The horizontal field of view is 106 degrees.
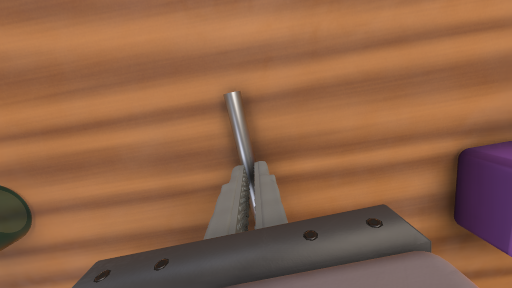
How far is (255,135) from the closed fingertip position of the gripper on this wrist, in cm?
3.9

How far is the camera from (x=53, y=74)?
0.569 ft

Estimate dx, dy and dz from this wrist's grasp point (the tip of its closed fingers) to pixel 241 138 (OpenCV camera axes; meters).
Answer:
(-0.009, -0.034, -0.009)

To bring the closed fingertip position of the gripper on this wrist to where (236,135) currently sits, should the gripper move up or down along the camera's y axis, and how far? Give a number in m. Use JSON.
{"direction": "up", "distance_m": 0.037}

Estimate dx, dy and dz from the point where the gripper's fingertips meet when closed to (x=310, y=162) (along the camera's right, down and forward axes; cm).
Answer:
(6.0, -1.1, 1.5)

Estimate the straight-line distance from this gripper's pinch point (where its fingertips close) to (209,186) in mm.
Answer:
50

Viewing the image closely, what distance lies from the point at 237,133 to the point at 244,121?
0.49 inches

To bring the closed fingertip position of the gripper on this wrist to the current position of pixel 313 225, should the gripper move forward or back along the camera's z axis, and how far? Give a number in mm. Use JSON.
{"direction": "back", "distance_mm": 116}

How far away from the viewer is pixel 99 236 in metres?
0.212

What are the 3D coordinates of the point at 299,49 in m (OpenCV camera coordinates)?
(0.039, -0.085, 0.173)

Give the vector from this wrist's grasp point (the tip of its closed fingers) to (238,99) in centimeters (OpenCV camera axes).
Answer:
(-1.1, -6.8, -1.5)

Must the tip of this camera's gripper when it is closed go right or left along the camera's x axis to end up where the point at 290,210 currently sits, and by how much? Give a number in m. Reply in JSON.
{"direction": "right", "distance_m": 0.041}

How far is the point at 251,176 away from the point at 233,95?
0.076m

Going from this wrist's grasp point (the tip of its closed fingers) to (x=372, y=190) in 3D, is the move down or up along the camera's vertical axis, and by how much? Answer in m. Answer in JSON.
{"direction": "down", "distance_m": 0.020}

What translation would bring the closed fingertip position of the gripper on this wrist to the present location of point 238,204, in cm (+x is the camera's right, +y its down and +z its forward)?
(-0.6, 0.6, -7.0)

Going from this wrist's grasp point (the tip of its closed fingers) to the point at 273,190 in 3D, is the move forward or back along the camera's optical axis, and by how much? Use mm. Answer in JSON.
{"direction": "back", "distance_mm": 64}

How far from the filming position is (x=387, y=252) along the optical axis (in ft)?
0.171

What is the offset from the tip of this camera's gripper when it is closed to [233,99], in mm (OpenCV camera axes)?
(-16, -68, -17)

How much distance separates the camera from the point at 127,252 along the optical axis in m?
0.217
